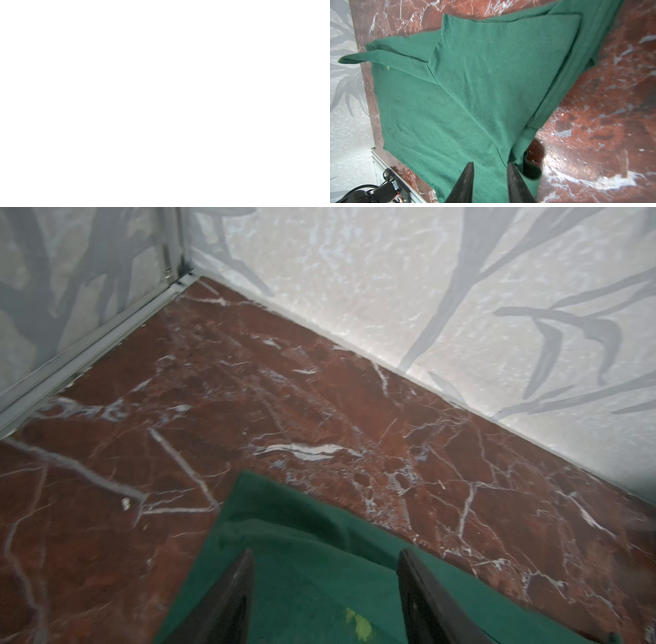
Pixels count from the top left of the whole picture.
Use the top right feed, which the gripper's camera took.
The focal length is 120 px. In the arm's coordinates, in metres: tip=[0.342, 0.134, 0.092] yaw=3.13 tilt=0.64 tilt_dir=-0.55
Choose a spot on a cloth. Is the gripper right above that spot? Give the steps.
Cloth: at (471, 88)
Going straight down, the gripper lands at: (513, 138)
Error right in the image ≈ -0.068 m
Error up in the image ≈ 0.057 m
Image right, in the arm's axes = (cos(yaw), sin(yaw)) = (cos(3.13), sin(3.13)) = (-1.000, 0.012)
Image up, in the arm's axes = (-sin(yaw), cos(yaw)) = (-0.012, -1.000)
Move = error right × image right + error up × image up = -0.068 × (-1.000, 0.012) + 0.057 × (-0.012, -1.000) = (0.067, -0.058) m
New position = tip + move = (0.342, 0.134) + (0.067, -0.058) = (0.409, 0.076) m
Distance to move = √(0.067² + (-0.058)²) = 0.089 m
Lined up (within 0.02 m)? 0.089 ≥ 0.02, so no
